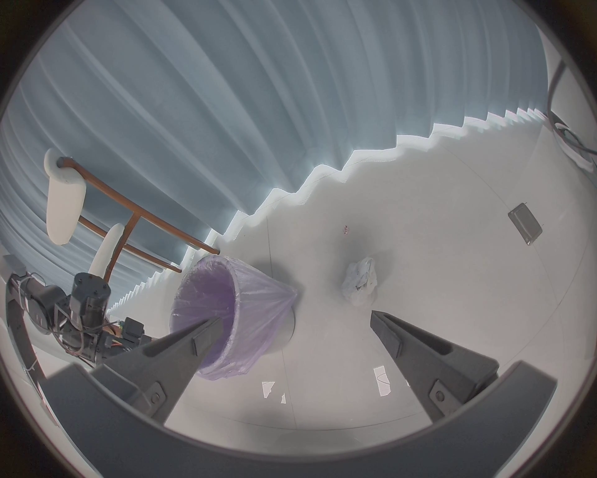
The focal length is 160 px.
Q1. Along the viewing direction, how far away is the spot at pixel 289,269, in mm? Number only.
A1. 503

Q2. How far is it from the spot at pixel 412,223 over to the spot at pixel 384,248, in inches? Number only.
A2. 4.5

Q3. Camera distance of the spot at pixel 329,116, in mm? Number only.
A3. 418

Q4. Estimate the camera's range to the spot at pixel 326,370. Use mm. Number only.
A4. 313

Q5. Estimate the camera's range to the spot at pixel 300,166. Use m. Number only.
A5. 0.587

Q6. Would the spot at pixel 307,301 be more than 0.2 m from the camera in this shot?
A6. yes

